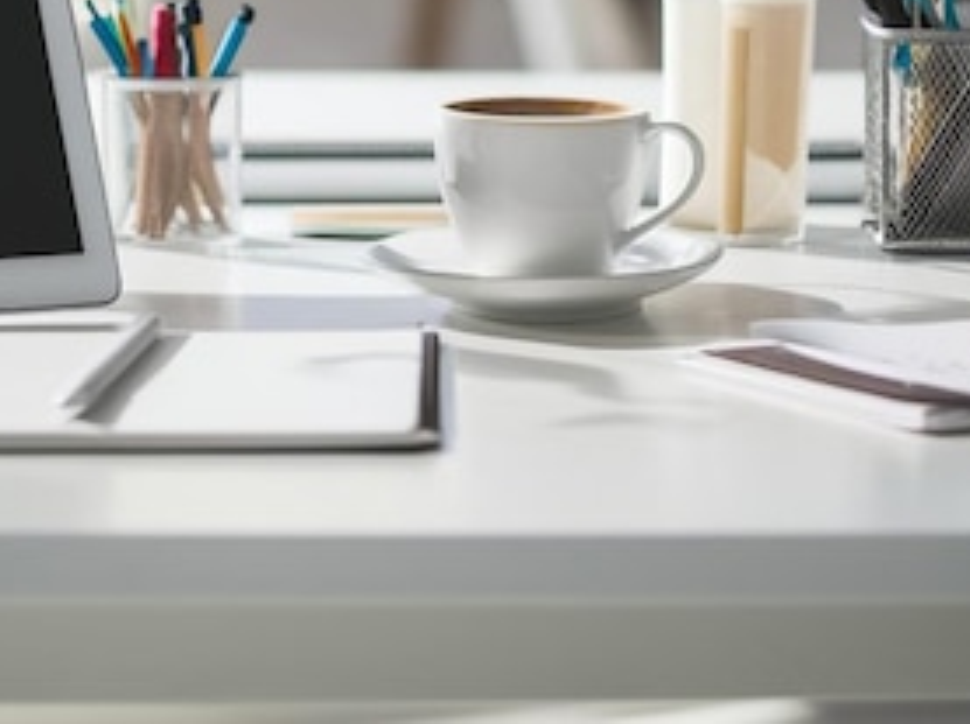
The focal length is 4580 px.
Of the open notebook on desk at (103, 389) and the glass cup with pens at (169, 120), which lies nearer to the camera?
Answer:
open notebook on desk
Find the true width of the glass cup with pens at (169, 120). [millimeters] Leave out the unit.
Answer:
66
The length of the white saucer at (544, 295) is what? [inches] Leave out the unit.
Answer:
5.5
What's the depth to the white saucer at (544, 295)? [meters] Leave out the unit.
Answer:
1.910
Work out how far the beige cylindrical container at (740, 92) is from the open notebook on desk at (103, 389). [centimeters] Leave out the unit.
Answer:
44.7
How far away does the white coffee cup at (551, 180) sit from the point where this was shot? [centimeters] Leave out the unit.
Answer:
192.8
